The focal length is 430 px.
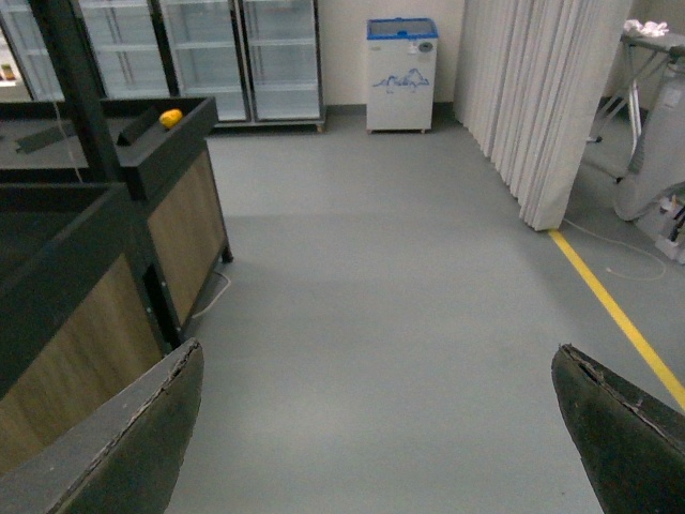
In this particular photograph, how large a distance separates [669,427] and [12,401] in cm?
84.2

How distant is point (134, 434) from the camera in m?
0.071

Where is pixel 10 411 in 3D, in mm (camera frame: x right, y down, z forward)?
(-514, 231, 652)

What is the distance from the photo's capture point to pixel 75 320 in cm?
81.5

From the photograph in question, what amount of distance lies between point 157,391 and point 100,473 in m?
0.017

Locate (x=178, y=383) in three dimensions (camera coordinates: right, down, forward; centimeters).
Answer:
(-3.3, 2.4, 8.4)

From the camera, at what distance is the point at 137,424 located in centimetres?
7.2

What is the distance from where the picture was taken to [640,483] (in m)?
0.074

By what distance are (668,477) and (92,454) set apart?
9.1 cm

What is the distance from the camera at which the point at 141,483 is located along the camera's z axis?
0.246ft

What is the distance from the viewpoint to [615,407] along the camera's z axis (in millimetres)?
79

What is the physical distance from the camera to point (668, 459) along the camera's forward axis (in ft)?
0.225

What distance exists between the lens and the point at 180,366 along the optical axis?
86mm

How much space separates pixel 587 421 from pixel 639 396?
0.012 metres
